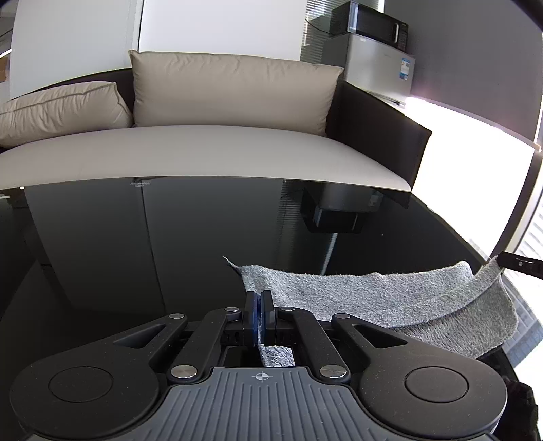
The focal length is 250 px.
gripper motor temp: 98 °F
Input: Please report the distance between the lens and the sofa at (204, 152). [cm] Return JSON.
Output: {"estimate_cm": 66.2}
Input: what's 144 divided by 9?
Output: 16
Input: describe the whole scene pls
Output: A grey cloth is draped over the near edge of a glossy black table, with the black gripper in the foreground. Behind the table is a beige sofa with cushions, and a silver appliance with a dark one on top stands near the window. Bright light comes in from the right.
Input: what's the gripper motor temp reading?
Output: The gripper motor temp reads 98 °F.
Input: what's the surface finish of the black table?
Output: It's smooth and glossy, with visible reflections.
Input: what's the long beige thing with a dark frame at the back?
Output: It's a sofa with beige cushions.
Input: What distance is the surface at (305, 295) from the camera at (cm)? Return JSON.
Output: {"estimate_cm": 22.9}
